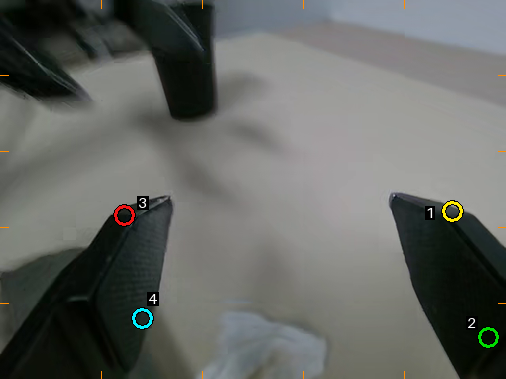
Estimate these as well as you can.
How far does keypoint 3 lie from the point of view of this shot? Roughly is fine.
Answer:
8 centimeters
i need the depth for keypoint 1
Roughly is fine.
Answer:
7 centimeters
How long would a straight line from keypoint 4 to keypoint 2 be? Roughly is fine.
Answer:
7 centimeters
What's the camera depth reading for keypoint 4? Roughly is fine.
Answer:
8 centimeters
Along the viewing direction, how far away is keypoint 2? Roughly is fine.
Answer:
6 centimeters
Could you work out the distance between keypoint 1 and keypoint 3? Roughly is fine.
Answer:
8 centimeters
